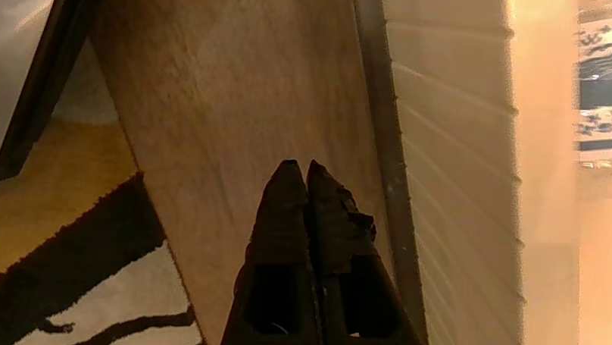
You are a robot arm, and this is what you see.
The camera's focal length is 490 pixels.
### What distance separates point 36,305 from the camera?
538 millimeters

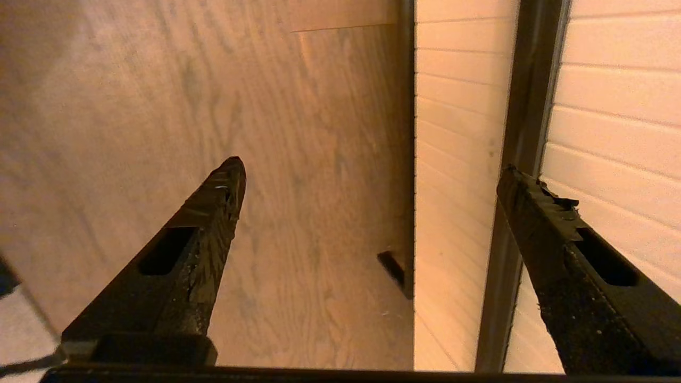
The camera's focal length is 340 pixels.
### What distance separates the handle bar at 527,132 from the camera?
201 millimeters

